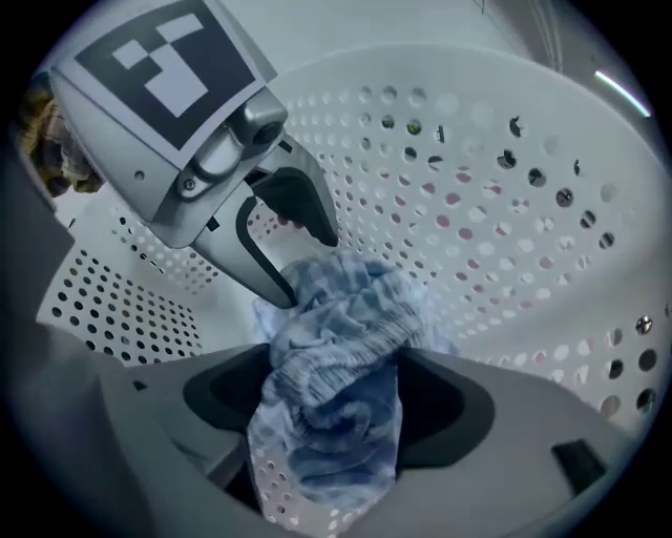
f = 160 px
(1) The spot at pixel <267, 167> or the spot at pixel <319, 189>, which one's closer?
Solution: the spot at pixel <267, 167>
(2) If you stretched a string from the spot at pixel <219, 236> straight to the spot at pixel <267, 167>, how long would it be? A rough figure will do.
Solution: roughly 5 centimetres
(3) Say how much deeper the spot at pixel <250, 278> sits than the spot at pixel <219, 236>. A rough figure will do.
Solution: roughly 2 centimetres
(4) What is the true 3D distance from the spot at pixel <318, 189> to the spot at pixel <250, 278>? A rough figure will do.
Solution: roughly 9 centimetres
(5) For the spot at pixel <318, 189> and the spot at pixel <235, 272>, how much farther from the camera is the first? A rough figure will do.
Solution: roughly 4 centimetres
